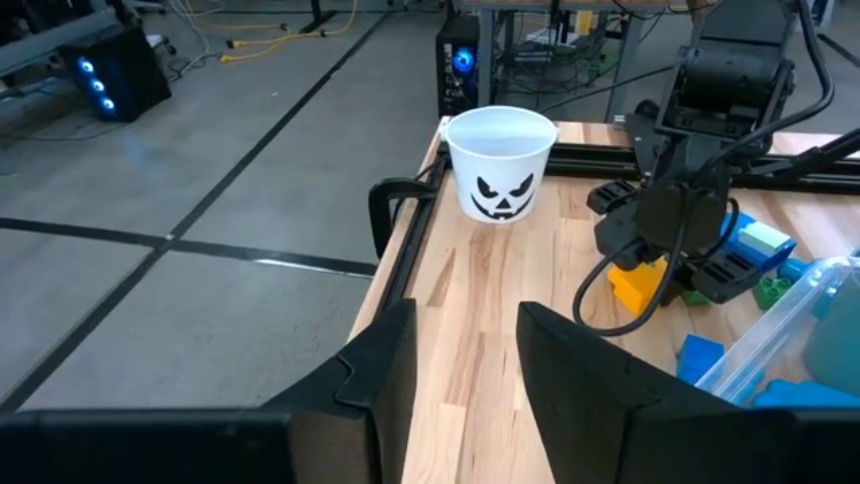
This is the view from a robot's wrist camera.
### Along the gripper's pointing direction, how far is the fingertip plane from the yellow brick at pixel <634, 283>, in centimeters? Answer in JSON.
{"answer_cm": 34.1}

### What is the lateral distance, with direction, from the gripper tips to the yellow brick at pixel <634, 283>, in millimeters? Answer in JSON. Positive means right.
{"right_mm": 212}

